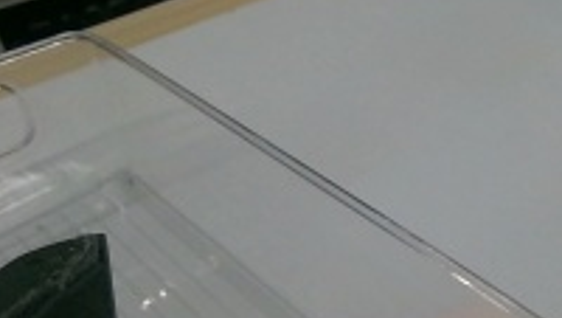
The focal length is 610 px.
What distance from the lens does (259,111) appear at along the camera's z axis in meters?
0.385

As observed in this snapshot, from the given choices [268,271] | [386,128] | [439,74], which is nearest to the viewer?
[268,271]

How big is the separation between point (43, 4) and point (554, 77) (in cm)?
191.4

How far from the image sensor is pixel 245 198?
0.826 ft

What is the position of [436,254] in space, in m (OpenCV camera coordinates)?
(0.043, 0.026, 0.162)

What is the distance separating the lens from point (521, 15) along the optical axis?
1.551 feet

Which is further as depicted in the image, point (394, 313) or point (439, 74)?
point (439, 74)

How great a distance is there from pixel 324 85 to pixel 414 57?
0.238ft

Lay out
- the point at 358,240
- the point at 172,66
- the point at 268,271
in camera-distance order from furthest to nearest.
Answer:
the point at 172,66
the point at 268,271
the point at 358,240

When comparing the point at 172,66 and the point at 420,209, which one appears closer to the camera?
the point at 420,209

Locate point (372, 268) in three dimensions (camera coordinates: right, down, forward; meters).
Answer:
(0.030, 0.036, 0.196)

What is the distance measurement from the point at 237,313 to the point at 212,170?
0.200ft

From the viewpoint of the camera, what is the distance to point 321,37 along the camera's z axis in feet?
1.519

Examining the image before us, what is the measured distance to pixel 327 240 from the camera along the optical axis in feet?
0.691

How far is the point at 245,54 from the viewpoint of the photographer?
0.448 metres

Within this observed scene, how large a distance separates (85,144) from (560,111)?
0.273m

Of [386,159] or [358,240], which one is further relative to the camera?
[386,159]

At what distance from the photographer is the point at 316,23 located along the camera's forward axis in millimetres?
485

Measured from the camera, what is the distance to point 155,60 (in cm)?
45.4

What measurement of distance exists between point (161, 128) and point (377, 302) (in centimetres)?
13.2

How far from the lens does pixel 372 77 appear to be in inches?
16.12

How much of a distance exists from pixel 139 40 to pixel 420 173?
0.923 ft

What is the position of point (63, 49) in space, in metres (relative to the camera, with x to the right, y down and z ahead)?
(-0.092, -0.046, 0.283)
